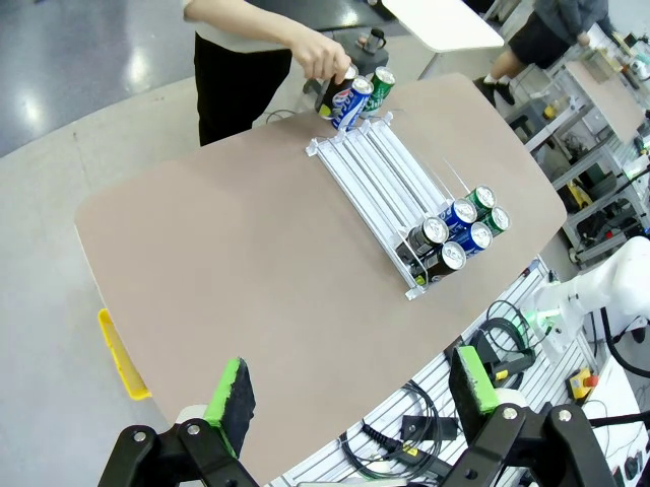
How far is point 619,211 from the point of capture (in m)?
2.008

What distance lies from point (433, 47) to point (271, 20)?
74.4 cm

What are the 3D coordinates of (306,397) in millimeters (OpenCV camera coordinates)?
(-31, 250, 584)

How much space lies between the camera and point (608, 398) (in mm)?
873

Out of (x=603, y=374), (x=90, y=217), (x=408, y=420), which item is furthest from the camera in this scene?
(x=603, y=374)

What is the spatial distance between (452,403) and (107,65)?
7.706 feet

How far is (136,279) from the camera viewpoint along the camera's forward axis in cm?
56.7

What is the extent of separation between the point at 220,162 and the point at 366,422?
0.617 metres

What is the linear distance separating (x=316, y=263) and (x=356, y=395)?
0.249m

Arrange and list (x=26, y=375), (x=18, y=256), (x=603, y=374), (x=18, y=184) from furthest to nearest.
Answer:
(x=18, y=184)
(x=18, y=256)
(x=26, y=375)
(x=603, y=374)

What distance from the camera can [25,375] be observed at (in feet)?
3.460

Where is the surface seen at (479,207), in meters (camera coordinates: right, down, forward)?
(0.303, -0.079, 0.672)

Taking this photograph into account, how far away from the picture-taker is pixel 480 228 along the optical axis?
2.094 feet

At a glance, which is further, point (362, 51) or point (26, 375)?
point (362, 51)

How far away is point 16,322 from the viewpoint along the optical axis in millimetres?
1114

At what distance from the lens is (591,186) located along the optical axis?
2.192 meters

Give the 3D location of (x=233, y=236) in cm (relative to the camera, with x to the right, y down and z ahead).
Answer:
(-16.3, -2.0, 64.5)

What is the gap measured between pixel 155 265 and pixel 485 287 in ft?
2.234

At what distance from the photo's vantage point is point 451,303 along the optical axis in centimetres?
73.0

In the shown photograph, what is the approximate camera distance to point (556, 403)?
88.8 centimetres

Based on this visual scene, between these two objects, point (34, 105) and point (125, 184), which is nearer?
point (125, 184)

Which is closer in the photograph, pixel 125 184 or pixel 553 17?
pixel 125 184

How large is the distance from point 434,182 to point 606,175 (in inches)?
89.31
